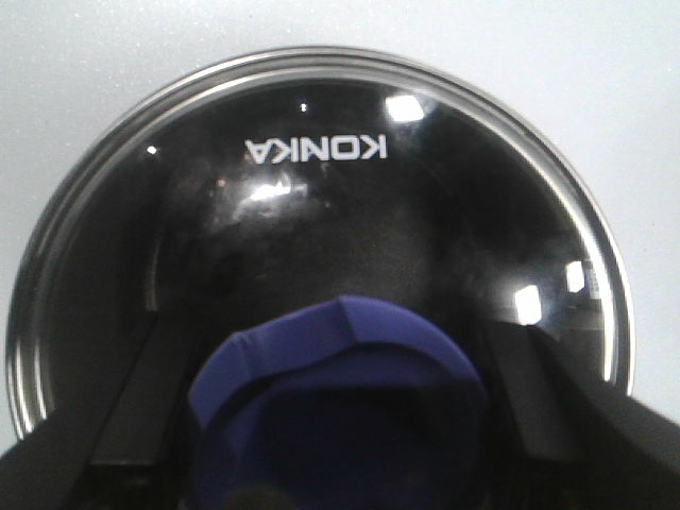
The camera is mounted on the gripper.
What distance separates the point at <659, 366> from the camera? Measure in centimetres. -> The distance from the camera to the point at <659, 366> is 24.6 centimetres.
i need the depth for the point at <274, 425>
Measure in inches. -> From the viewpoint of this photo, the point at <274, 425> is 3.7 inches away.
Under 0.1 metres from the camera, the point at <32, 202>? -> no
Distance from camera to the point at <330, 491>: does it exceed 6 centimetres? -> yes
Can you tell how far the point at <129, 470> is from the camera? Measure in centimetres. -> Seen from the camera, the point at <129, 470> lies at a depth of 7.1 centimetres.
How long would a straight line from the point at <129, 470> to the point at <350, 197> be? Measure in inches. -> Between the point at <129, 470> and the point at <350, 197>, the distance is 3.9 inches.
